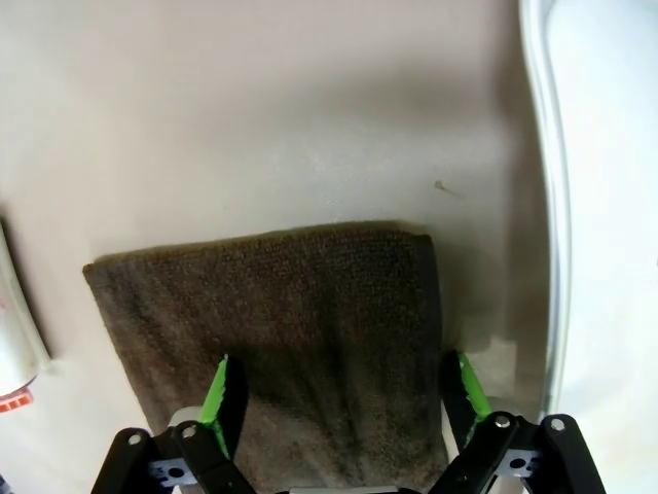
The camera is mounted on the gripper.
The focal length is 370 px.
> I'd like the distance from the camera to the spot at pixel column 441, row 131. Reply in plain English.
Measured from the camera, the spot at pixel column 441, row 131 is 12.0 cm away.
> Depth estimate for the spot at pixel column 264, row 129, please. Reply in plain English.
The distance from the camera to the spot at pixel column 264, row 129 is 13.2 cm.
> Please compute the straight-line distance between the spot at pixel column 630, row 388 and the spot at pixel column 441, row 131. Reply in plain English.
The vector from the spot at pixel column 630, row 388 to the spot at pixel column 441, row 131 has a length of 15.0 cm.
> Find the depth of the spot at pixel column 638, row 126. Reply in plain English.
From the viewpoint of this photo, the spot at pixel column 638, row 126 is 9.9 cm away.
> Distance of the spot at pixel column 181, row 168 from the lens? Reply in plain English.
The spot at pixel column 181, row 168 sits 14.3 cm from the camera.
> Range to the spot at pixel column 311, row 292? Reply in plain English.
Looking through the camera, the spot at pixel column 311, row 292 is about 14.1 cm away.
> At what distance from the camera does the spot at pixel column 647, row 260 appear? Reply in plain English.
The estimated depth of the spot at pixel column 647, row 260 from the camera is 11.2 cm.
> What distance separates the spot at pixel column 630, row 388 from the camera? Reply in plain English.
Looking through the camera, the spot at pixel column 630, row 388 is about 12.8 cm away.
